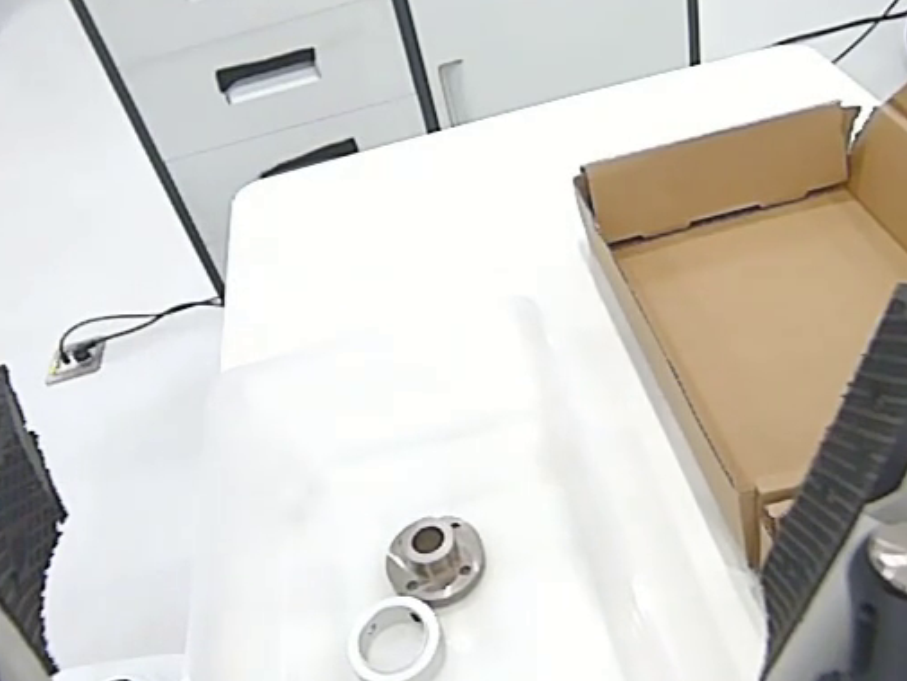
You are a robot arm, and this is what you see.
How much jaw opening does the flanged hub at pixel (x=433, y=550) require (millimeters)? Around 52 mm across.
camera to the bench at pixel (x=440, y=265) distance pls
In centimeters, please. It's roughly 70.8 cm from the lens.
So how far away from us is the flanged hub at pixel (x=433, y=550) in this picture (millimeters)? Close to 487 mm.
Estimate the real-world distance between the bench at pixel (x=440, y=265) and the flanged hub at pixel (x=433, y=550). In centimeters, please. roughly 28.1 cm
